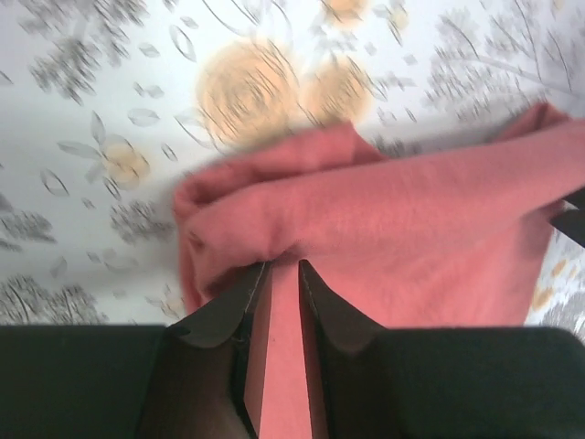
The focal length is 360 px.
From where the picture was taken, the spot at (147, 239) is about 14.1 cm away.
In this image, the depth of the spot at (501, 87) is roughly 20.5 cm.
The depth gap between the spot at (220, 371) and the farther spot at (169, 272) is 10.3 cm.
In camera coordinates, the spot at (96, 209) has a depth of 12.7 cm.
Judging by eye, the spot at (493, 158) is 17.3 cm from the camera.
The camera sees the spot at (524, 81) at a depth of 21.3 cm.
